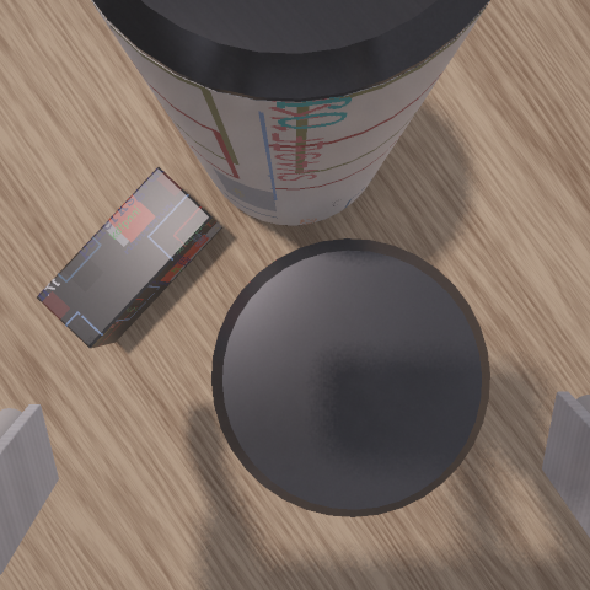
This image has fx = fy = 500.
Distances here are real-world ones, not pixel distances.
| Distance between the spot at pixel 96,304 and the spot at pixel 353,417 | 3 in |
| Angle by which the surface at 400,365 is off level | 0° |
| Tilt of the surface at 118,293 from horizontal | 0° |
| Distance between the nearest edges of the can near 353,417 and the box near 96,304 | 1 in |
